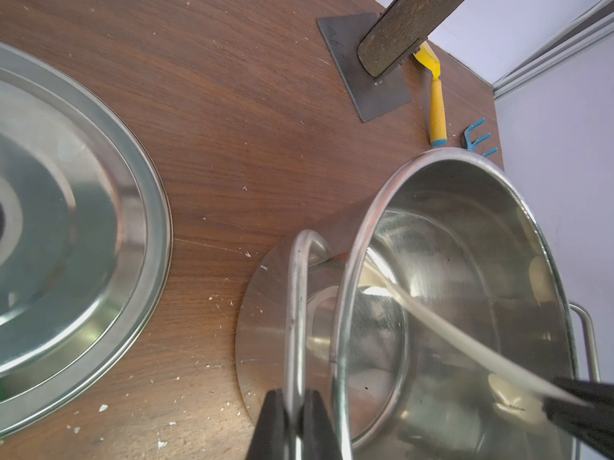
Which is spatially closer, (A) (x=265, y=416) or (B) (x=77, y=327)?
(A) (x=265, y=416)

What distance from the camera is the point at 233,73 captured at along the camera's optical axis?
0.307 metres

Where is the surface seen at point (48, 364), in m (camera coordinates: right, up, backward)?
(-0.184, -0.089, -0.167)

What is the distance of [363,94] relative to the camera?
16.34 inches

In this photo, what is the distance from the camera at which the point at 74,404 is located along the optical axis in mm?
173

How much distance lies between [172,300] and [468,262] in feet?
0.946

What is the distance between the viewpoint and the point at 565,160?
0.648 meters

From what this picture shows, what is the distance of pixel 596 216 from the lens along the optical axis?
59.5cm

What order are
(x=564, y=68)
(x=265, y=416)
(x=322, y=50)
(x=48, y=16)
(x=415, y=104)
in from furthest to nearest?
1. (x=564, y=68)
2. (x=415, y=104)
3. (x=322, y=50)
4. (x=48, y=16)
5. (x=265, y=416)

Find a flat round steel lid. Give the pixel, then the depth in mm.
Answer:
(43, 238), 176 mm

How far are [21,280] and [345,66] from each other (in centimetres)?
43.7

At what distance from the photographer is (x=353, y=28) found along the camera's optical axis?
43.1 centimetres

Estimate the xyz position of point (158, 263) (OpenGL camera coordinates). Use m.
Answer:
(-0.130, -0.028, -0.216)

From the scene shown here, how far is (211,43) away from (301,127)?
0.449 ft

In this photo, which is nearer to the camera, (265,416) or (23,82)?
(265,416)

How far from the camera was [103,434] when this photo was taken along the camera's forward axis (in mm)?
178

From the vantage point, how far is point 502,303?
0.257 metres

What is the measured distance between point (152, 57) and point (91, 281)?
0.213 m
